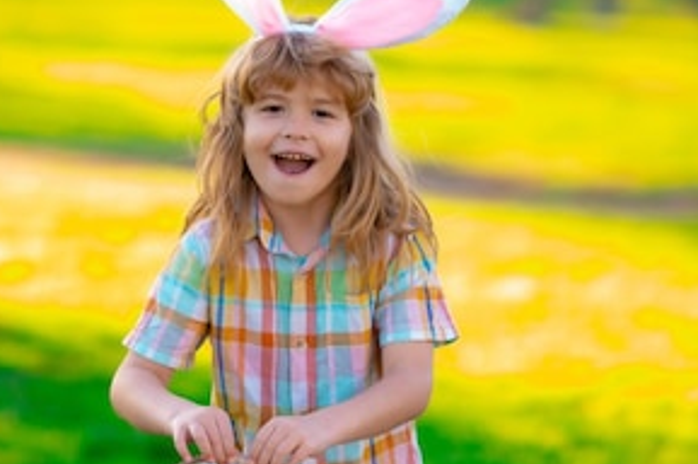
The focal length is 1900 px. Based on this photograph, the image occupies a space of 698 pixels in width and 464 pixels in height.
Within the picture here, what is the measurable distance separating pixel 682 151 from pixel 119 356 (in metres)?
10.5

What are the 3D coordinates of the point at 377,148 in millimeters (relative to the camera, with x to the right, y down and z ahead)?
(47, -135, 3087)

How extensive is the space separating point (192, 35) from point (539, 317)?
72.6 ft

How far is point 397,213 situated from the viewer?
308 centimetres

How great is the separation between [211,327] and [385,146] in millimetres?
409

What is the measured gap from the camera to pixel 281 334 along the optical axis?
3022 millimetres

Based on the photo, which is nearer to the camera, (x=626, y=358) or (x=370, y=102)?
(x=370, y=102)

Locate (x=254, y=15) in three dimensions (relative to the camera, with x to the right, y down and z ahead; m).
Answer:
(-0.15, -0.35, 3.06)

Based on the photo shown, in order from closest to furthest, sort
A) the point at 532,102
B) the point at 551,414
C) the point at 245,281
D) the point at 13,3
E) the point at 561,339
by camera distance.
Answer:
the point at 245,281 < the point at 551,414 < the point at 561,339 < the point at 532,102 < the point at 13,3

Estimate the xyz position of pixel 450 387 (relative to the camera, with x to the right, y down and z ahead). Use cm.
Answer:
(41, 64, 781)

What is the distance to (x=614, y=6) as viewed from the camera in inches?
1655

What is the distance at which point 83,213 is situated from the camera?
1219 centimetres

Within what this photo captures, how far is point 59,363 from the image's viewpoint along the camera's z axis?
811cm

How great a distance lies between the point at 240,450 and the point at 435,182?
12.2 metres

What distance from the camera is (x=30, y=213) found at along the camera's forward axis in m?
12.3

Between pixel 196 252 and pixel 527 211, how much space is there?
392 inches

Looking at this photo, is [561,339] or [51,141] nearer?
[561,339]

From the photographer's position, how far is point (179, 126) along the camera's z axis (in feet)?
61.8

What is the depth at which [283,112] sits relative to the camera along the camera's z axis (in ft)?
9.85

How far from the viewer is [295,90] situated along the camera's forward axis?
3.00 m

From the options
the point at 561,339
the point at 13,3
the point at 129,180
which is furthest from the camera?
the point at 13,3

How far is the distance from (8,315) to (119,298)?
0.68 m

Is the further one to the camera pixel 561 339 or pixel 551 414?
pixel 561 339
